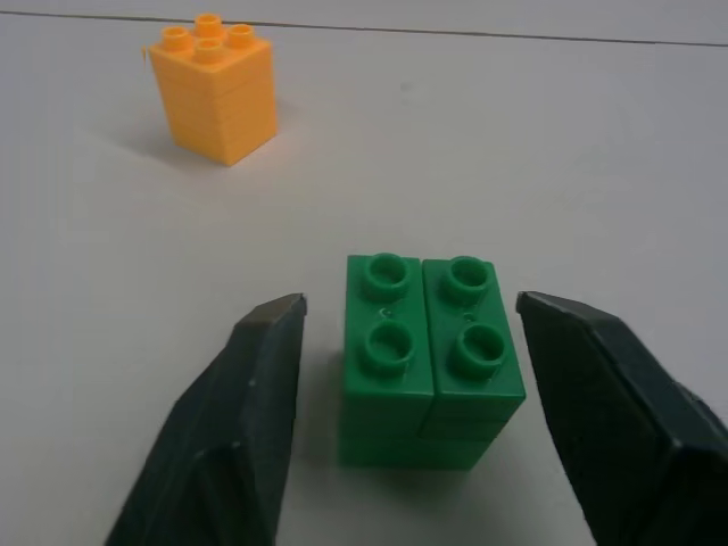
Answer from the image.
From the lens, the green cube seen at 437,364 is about 8 centimeters away.
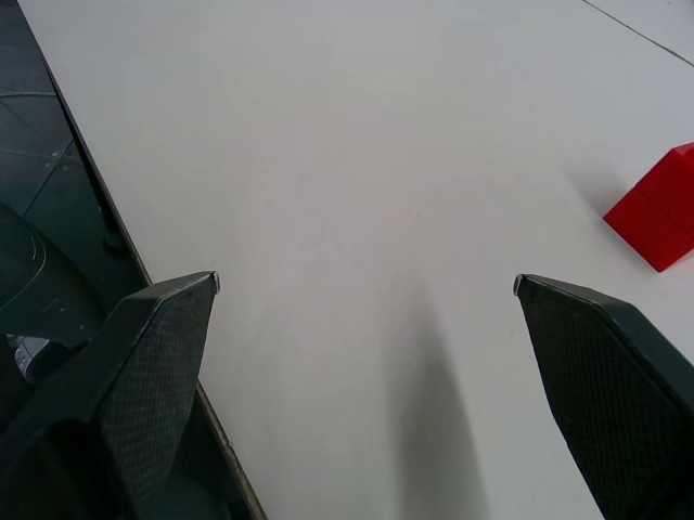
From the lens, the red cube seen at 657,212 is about 16 centimeters away.
